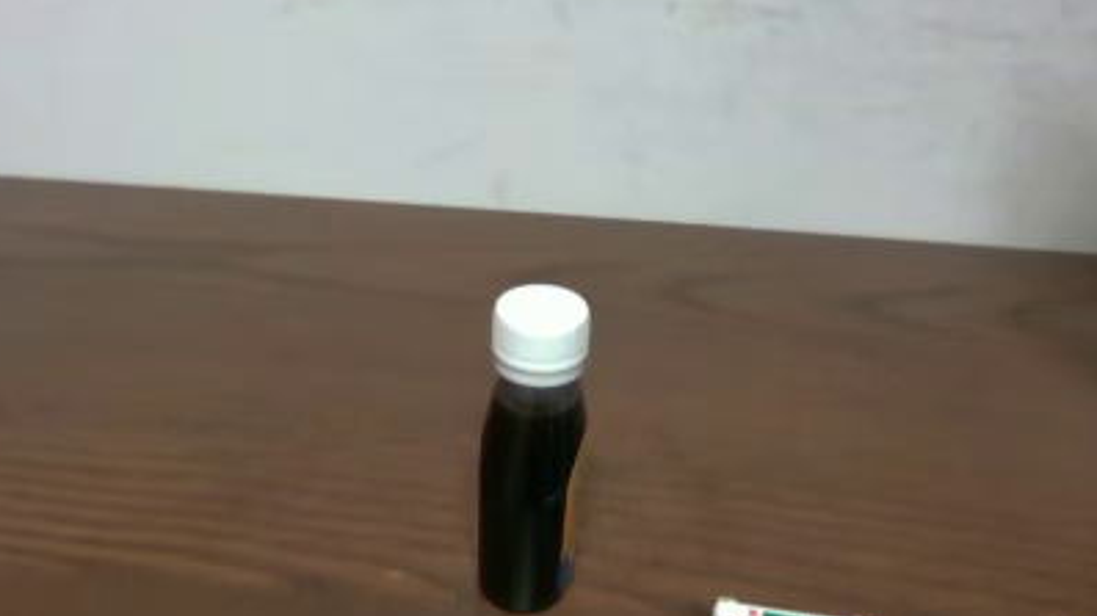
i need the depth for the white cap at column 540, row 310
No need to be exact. The camera is 272 millimetres from the white cap at column 540, row 310.
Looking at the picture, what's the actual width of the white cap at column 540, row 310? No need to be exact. About 28 millimetres across.
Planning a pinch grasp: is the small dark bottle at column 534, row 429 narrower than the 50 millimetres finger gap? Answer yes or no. yes
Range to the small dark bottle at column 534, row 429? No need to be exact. Roughly 281 millimetres.
